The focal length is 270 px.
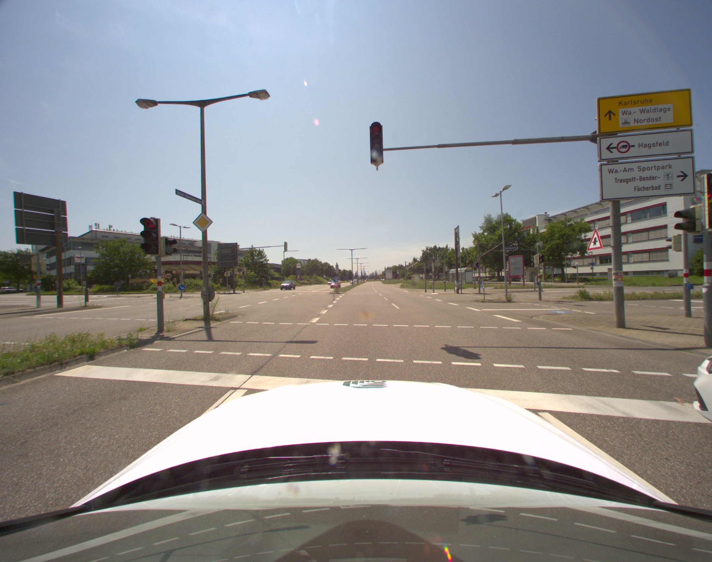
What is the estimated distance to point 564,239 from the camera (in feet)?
134

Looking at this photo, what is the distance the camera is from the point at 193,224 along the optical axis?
425 inches

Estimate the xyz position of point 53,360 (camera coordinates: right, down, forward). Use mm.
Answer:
(-5693, 1473, 4928)

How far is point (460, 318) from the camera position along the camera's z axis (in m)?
10.1

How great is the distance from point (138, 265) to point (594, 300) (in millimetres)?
59801

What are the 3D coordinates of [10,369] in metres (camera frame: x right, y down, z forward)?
(-5.72, 1.46, 4.34)

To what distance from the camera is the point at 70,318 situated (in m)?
11.6

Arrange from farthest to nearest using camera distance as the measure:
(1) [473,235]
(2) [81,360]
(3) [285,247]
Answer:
1. (1) [473,235]
2. (3) [285,247]
3. (2) [81,360]

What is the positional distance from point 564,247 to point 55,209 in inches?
2399

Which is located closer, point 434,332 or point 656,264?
point 434,332

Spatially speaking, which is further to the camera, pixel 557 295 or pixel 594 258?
pixel 594 258

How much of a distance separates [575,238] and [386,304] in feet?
133

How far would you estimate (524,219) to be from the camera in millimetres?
69541

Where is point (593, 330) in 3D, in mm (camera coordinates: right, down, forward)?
(6574, 1440, 7545)

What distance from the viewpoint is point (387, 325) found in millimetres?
8767

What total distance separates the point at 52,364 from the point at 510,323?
37.6 ft

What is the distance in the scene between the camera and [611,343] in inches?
241

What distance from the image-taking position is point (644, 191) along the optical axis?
759 cm

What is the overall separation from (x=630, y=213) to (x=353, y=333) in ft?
187

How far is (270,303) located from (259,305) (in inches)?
56.0

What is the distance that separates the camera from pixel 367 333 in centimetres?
756

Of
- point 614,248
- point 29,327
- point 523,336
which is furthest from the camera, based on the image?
point 614,248

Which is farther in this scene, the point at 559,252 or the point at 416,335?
the point at 559,252
